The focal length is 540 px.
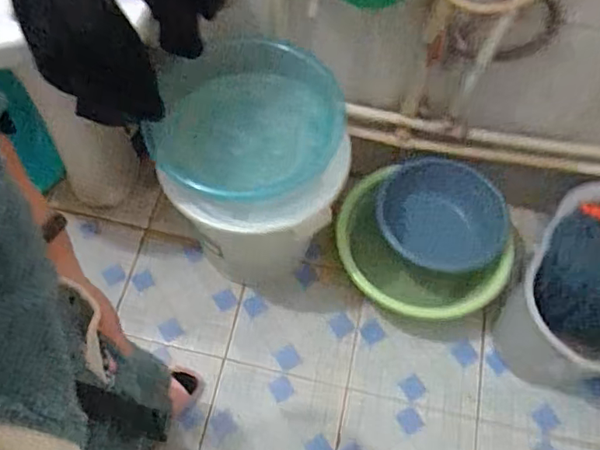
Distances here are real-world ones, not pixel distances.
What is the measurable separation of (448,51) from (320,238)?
0.496 metres

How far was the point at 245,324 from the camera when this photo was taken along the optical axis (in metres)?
1.304

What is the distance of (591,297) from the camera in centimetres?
119.1

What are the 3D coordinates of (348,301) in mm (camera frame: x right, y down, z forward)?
(114, 186, 1322)

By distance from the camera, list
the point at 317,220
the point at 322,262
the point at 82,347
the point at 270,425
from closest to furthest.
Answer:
the point at 82,347, the point at 317,220, the point at 270,425, the point at 322,262

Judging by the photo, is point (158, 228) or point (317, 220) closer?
point (317, 220)

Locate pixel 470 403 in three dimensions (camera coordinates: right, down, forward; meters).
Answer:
(0.384, 0.409, 1.261)

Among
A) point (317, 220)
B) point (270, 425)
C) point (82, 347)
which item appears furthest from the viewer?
point (270, 425)

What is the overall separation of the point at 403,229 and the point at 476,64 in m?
0.380

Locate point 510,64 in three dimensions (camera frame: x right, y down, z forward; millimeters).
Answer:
(398, -306, 1107)

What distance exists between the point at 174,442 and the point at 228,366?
209 millimetres

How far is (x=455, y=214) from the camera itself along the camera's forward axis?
50.65 inches

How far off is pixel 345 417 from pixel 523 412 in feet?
1.307

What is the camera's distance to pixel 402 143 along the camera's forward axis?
1.290 metres

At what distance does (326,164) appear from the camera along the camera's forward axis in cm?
103.2

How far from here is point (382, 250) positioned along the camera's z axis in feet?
4.223

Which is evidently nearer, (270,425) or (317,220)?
(317,220)

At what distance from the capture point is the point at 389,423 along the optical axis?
3.989 feet

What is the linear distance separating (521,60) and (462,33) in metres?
0.154

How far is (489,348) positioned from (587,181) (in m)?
0.426

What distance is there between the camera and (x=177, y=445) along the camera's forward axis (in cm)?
115.6

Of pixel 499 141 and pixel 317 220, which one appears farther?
pixel 499 141

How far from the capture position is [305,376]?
126.4 centimetres
